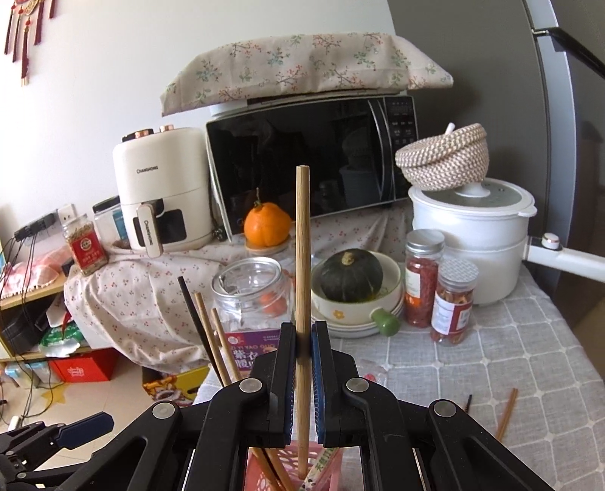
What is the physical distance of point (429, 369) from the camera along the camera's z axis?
33.8cm

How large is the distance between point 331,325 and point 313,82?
0.441 metres

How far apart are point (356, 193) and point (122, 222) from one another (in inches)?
23.76

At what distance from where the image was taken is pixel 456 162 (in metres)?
0.370

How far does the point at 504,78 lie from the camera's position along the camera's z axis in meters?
0.406

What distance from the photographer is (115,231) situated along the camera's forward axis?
649mm

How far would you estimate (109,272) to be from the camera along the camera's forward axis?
1.915 feet

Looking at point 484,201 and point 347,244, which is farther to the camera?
point 347,244

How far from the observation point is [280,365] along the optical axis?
0.076m

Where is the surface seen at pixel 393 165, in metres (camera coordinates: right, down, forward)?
(0.194, -0.195, 0.574)

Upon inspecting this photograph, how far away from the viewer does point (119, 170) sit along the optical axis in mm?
534

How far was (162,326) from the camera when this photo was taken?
601mm

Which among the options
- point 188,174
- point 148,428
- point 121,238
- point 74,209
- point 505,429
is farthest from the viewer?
point 74,209

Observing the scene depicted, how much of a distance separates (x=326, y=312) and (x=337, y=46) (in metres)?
0.498

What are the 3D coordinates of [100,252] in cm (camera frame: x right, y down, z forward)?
(-53.9, -0.6, 60.4)

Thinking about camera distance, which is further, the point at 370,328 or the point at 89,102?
the point at 89,102

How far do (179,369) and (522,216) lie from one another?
81.0 cm

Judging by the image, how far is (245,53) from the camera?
421 millimetres

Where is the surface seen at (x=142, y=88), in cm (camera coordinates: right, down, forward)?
(-50.6, -51.8, 66.0)

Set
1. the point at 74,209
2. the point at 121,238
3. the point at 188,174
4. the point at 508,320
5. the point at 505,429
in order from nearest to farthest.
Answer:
the point at 505,429 < the point at 508,320 < the point at 188,174 < the point at 121,238 < the point at 74,209

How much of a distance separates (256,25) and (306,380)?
952 mm

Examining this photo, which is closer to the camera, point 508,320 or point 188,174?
point 508,320

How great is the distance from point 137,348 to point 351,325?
0.548m
